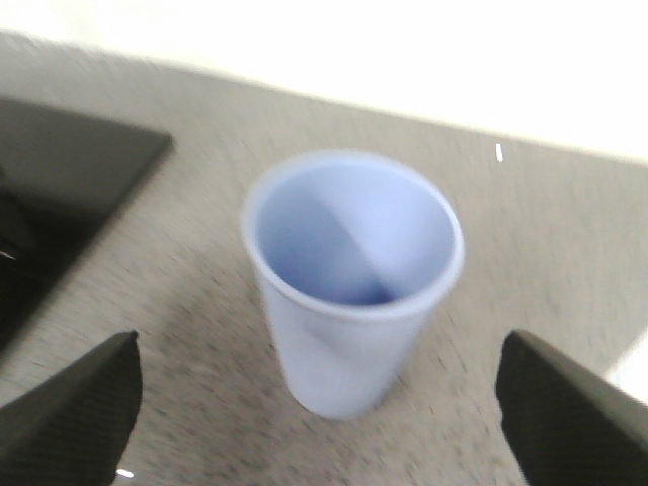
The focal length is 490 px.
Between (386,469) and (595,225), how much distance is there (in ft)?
0.758

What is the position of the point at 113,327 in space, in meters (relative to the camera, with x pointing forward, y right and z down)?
(0.274, -0.118, 0.052)

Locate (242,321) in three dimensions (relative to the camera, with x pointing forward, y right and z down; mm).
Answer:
(281, -48, 50)

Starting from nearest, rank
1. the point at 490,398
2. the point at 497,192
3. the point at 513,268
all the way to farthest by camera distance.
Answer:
the point at 490,398
the point at 513,268
the point at 497,192

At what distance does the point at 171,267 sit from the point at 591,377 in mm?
258

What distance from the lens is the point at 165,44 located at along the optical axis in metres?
0.451

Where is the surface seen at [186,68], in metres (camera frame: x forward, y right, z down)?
(0.460, -0.130, -0.151)

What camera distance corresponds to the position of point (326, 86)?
1.420 feet

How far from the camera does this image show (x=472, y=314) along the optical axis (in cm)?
29.3

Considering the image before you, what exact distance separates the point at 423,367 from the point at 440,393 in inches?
0.63

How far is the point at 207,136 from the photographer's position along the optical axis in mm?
396

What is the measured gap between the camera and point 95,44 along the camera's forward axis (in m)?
0.473

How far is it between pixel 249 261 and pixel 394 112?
19.8cm

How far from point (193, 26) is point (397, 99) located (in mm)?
186

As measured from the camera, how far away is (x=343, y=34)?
0.399 m

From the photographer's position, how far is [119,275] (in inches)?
11.75

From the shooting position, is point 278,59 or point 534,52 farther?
point 278,59

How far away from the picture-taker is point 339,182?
220 millimetres

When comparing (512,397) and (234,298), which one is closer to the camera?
(512,397)

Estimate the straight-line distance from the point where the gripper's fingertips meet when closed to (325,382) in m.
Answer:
0.103

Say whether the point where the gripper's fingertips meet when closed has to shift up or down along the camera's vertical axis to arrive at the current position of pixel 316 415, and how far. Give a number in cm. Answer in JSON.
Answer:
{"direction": "down", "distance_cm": 5.9}

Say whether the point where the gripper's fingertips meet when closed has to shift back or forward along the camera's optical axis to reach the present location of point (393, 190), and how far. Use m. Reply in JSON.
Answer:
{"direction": "forward", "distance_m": 0.099}

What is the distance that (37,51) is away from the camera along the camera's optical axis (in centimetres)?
46.7

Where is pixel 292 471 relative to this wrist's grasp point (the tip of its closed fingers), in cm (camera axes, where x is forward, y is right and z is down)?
(11.0, -1.7, 7.7)

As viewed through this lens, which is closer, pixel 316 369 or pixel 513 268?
pixel 316 369

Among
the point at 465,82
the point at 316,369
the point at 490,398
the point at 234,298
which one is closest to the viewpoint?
the point at 316,369

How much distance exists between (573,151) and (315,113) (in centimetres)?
21.2
